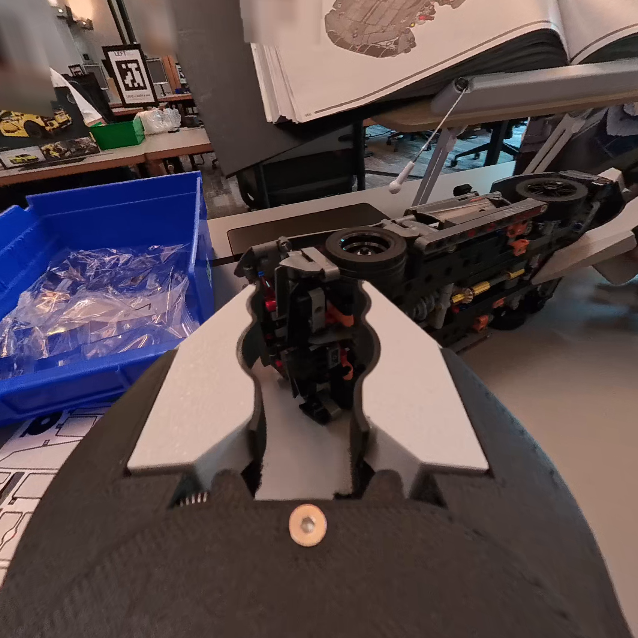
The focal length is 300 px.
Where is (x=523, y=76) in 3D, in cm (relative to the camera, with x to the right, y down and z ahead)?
(16.4, -19.5, 24.5)

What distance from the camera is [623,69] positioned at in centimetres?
26.0

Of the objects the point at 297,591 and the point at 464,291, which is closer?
the point at 297,591

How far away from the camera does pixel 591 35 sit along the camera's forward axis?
0.826 ft

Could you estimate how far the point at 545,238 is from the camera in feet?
0.73

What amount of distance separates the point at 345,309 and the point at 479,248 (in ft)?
0.32

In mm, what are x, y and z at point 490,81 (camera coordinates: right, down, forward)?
(135, -188, 240)

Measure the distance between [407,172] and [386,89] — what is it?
2.44 inches

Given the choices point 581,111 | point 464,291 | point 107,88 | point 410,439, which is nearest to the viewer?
point 410,439

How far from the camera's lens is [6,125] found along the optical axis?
1.22 metres

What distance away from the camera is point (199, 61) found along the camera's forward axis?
0.25 meters

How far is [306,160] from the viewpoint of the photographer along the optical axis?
1.22 m

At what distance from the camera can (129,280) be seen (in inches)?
14.06

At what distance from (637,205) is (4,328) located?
51.2 cm

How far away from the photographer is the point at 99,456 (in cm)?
6.2

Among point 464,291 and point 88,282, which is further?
point 88,282

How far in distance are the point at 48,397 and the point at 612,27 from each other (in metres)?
0.52
